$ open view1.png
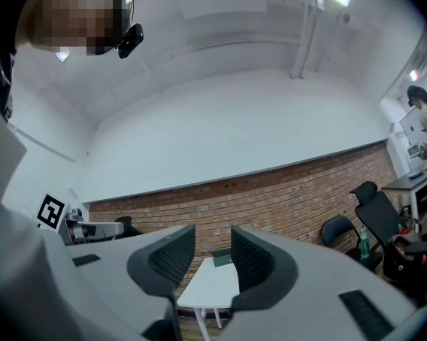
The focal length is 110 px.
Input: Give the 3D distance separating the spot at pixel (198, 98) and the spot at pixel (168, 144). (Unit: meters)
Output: 0.77 m
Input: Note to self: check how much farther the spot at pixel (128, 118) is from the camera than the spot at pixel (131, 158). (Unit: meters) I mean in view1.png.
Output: 0.30 m
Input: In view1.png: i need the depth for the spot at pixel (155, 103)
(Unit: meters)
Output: 1.51 m
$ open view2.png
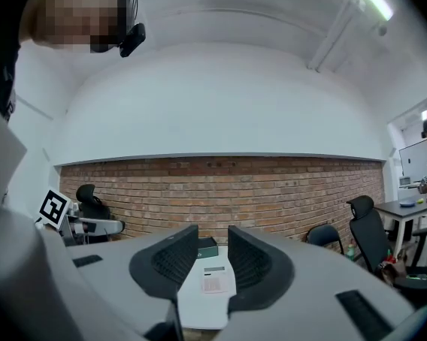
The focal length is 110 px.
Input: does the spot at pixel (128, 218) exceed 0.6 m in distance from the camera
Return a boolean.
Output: true
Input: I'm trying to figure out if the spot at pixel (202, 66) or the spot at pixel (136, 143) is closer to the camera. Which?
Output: the spot at pixel (136, 143)
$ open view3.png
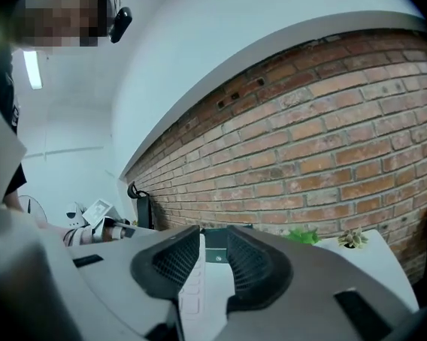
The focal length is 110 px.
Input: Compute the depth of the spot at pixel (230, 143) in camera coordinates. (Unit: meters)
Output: 0.49 m
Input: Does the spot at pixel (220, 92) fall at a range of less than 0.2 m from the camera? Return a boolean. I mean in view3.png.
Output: false
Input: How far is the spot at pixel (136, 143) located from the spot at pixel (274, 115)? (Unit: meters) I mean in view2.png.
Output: 1.16 m
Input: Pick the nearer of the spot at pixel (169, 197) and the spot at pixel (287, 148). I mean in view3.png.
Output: the spot at pixel (287, 148)
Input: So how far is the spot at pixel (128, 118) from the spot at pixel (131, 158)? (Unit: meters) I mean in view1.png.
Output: 0.87 m
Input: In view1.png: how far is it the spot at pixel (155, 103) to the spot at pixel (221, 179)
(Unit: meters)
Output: 1.57 m
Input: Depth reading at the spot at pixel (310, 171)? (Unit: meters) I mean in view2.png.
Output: 0.88 m
